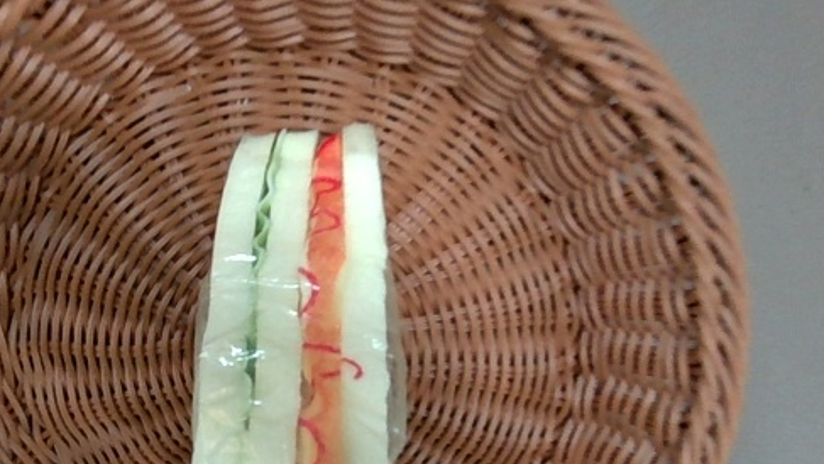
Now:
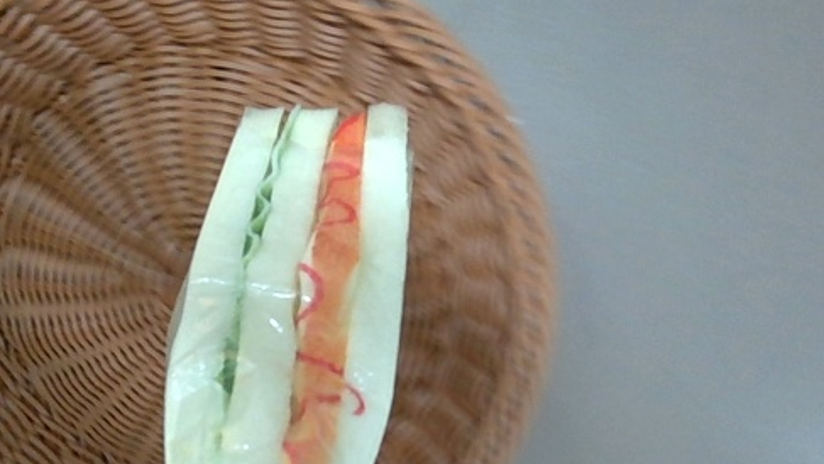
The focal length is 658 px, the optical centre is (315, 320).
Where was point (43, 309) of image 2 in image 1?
[77, 376]
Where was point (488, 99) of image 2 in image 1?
[679, 111]
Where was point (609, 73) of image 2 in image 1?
[770, 84]
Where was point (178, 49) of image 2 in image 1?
[256, 56]
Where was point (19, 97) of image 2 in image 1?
[57, 114]
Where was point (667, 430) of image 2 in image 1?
out of view
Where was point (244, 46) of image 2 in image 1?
[340, 52]
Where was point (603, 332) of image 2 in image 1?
[753, 389]
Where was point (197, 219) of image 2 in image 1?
hidden
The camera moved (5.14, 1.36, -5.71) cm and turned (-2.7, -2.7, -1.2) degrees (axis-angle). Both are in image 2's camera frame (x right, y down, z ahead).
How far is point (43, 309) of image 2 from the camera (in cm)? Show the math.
Same point in image 1: (77, 376)
Lens distortion: small
With the camera's turn undone = (77, 376) rotated by (2.7, 2.7, 1.2) degrees = (111, 340)
Parallax in x = 111 - 43 = 68 px
Pixels from centre = 111 - 315 = -204 px
Depth = (focal length × move right - pixels from centre × move ahead) / parallax = (658 × 5.14 - (-204) × (-5.71)) / 68 = (3382.12 - 1164.84) / 68 = 2217.28 / 68 = 32.6 cm
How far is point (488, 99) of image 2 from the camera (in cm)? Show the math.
Same point in image 1: (679, 111)
Lens distortion: small
With the camera's turn undone = (679, 111) rotated by (2.7, 2.7, 1.2) degrees = (732, 78)
Parallax in x = 732 - 488 = 244 px
Pixels from centre = 732 - 315 = 417 px
Depth = (focal length × move right - pixels from centre × move ahead) / parallax = (658 × 5.14 - 417 × (-5.71)) / 244 = (3382.12 - (-2381.07)) / 244 = 5763.19 / 244 = 23.6 cm
